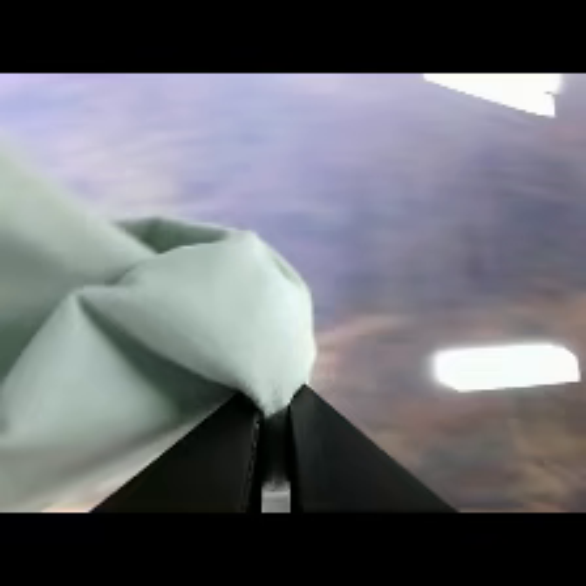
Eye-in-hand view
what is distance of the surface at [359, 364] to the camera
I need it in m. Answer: approximately 0.439 m
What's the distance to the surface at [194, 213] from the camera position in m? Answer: approximately 0.396 m
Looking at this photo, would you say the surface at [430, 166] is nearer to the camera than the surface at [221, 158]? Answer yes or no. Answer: no
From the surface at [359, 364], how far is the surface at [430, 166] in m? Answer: approximately 0.185 m
